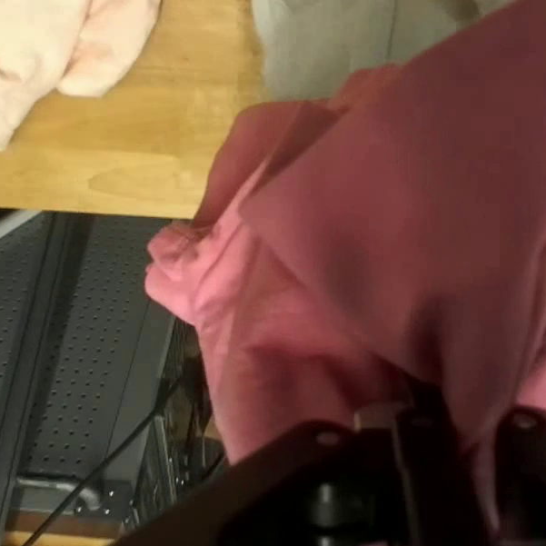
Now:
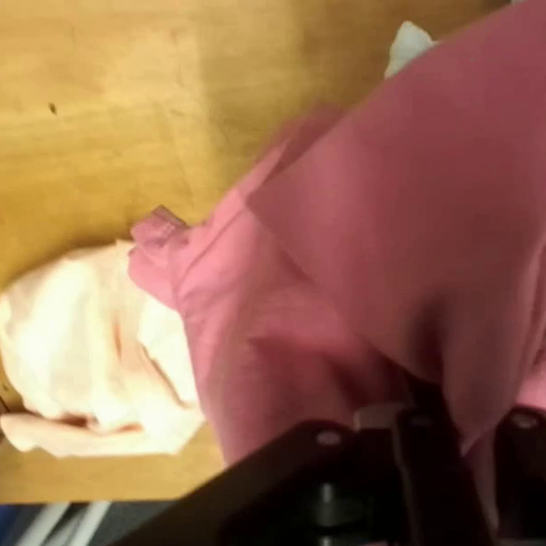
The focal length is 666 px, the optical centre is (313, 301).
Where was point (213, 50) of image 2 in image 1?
out of view
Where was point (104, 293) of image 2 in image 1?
out of view
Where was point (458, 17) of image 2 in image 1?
out of view
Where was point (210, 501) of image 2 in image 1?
on the gripper
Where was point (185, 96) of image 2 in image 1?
out of view
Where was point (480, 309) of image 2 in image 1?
moved
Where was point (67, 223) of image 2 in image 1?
out of view
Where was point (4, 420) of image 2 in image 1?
out of view
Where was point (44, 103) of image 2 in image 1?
out of view
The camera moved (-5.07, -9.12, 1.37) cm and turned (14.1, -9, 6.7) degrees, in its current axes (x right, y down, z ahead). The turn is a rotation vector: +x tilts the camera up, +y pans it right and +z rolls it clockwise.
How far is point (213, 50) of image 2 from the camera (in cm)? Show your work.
Match in image 1: out of view, so can't triangulate
Depth ≈ 40.9 cm
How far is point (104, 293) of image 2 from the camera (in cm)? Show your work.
Match in image 1: out of view, so can't triangulate
Depth ≈ 45.8 cm
